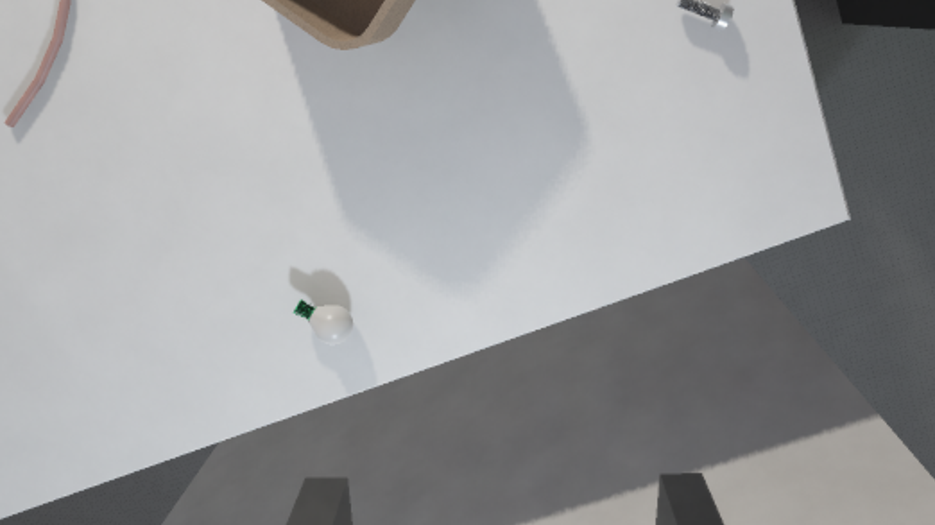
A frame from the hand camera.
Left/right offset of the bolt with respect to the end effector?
12.1 centimetres right
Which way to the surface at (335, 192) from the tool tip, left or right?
left
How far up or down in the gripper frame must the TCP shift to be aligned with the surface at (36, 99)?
3.8 centimetres up
